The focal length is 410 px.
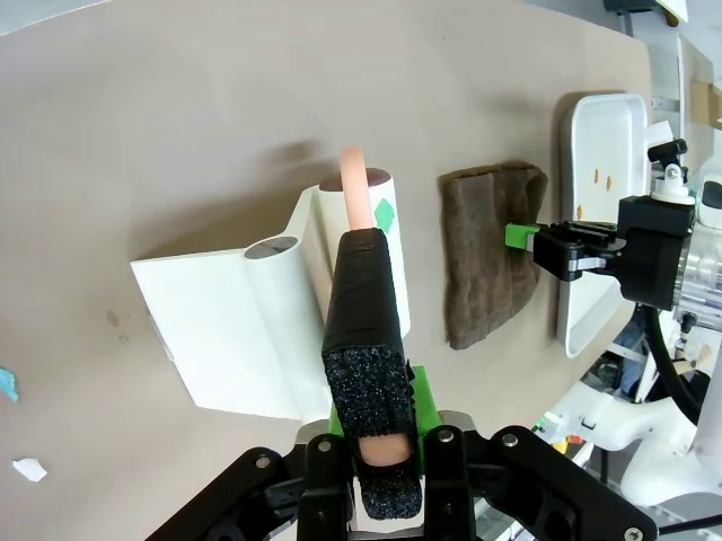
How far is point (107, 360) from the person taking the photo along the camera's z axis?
202 millimetres

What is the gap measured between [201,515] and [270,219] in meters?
0.189

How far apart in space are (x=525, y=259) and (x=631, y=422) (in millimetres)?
595

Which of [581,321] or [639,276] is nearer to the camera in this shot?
[639,276]

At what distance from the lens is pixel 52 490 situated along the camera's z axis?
0.625 ft

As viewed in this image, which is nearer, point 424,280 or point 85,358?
point 85,358

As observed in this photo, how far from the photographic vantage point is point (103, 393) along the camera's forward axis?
0.204m

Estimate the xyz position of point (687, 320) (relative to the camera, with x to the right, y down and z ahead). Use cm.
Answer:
(23.4, 2.1, 23.6)

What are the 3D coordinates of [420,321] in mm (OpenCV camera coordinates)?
(45, 26, 355)

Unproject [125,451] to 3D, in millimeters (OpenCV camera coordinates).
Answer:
(-161, 105, 221)

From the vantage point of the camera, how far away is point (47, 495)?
189 mm

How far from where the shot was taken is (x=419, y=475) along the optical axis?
0.364ft

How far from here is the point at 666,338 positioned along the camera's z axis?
1.943m

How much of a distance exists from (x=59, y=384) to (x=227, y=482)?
169mm

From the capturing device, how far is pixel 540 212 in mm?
429

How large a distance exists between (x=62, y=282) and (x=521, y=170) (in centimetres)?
38.7

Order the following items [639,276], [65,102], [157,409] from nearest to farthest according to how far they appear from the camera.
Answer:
1. [65,102]
2. [157,409]
3. [639,276]

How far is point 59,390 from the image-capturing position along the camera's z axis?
0.610 feet

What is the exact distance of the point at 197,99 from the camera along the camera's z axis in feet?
0.633

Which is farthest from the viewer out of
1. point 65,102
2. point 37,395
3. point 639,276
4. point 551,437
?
point 551,437

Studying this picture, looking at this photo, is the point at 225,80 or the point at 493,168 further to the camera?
the point at 493,168

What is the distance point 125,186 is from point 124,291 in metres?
0.058

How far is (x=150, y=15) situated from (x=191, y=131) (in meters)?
0.073
